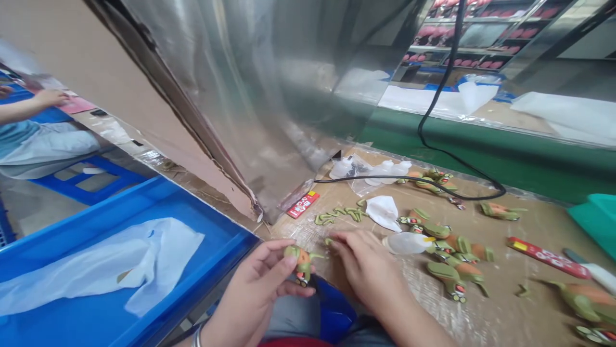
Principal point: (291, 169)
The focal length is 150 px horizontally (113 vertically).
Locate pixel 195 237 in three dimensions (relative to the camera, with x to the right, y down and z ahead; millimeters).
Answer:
(-276, 260, 433)

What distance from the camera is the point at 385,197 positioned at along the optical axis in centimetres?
33.3

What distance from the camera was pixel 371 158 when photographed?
17.12 inches

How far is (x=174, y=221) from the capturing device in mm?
503

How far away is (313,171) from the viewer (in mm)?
304

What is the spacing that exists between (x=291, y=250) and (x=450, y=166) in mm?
518

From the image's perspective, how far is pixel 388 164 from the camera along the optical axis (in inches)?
12.26

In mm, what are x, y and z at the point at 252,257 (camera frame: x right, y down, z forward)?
(-50, 150, 193)

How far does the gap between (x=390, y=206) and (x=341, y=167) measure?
5.82 inches

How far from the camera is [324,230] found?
0.948 ft

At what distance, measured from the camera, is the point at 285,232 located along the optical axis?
28.7 cm

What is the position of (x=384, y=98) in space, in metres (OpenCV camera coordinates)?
(0.476, -0.482, 0.767)

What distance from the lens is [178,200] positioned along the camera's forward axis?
1.949 feet

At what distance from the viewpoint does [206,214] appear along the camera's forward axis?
0.516 metres
